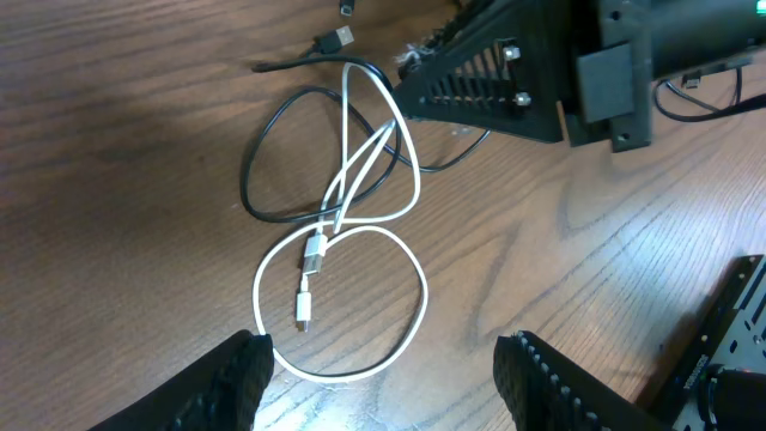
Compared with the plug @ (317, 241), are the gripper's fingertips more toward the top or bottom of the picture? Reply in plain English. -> The gripper's fingertips are closer to the bottom edge than the plug @ (317, 241).
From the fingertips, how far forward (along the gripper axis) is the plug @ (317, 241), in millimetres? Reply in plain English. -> Moving straight along its axis, the tool tip reaches the level of the plug @ (317, 241) after 155 millimetres.
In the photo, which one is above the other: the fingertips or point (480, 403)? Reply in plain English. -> In the photo, the fingertips are above point (480, 403).
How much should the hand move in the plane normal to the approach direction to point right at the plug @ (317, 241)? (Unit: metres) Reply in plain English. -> To center the plug @ (317, 241) on the tool axis, the gripper moves 0.045 metres to the left and 0.057 metres down.
